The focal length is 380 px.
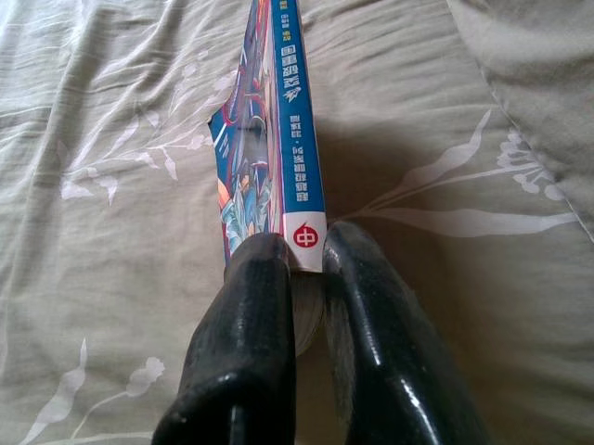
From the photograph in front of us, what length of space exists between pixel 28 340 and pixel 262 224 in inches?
8.98

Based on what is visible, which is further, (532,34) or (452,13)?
(452,13)

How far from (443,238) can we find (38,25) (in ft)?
1.807

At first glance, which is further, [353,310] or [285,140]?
[285,140]

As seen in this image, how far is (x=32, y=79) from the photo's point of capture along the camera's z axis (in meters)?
0.424

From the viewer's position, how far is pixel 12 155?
0.375 m

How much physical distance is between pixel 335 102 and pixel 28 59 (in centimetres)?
40.8

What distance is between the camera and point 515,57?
0.581ft

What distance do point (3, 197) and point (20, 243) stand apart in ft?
0.230

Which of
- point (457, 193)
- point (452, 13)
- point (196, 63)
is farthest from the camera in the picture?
point (196, 63)

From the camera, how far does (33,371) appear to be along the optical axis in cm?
25.9

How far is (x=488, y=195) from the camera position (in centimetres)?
19.5

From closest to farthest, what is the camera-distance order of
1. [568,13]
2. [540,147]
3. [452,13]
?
[568,13] → [540,147] → [452,13]

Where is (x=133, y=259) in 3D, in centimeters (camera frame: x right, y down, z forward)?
(-11.7, 3.0, 27.0)

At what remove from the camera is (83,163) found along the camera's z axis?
1.095 feet

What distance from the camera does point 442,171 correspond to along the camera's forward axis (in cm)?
21.1

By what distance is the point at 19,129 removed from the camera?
0.389m

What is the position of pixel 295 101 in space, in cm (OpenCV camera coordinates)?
(0.1, -4.1, 12.9)

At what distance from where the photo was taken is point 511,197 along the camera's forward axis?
0.189 meters

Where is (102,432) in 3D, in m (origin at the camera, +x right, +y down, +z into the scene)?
(-0.117, 0.132, 0.226)

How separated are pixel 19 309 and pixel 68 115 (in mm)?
193

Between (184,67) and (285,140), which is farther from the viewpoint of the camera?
(184,67)

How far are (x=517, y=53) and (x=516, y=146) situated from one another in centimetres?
4.9
